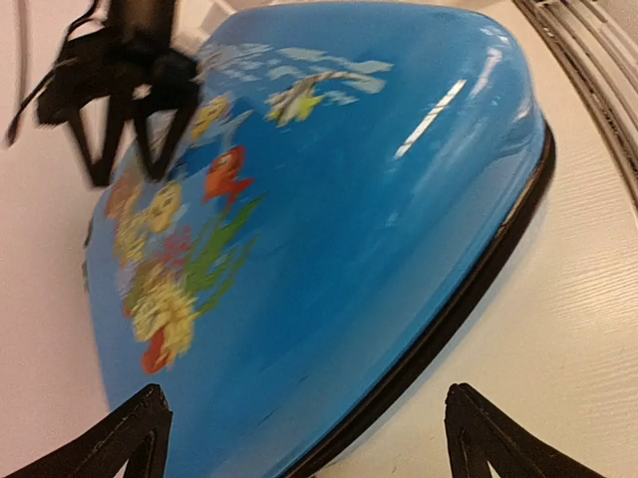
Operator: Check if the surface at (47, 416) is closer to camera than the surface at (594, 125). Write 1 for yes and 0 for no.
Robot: 0
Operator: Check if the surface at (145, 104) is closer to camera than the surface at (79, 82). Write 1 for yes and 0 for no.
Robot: 0
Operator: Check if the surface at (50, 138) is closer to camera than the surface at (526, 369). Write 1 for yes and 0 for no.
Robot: 0
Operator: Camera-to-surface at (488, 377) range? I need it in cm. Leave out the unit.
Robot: 26.5
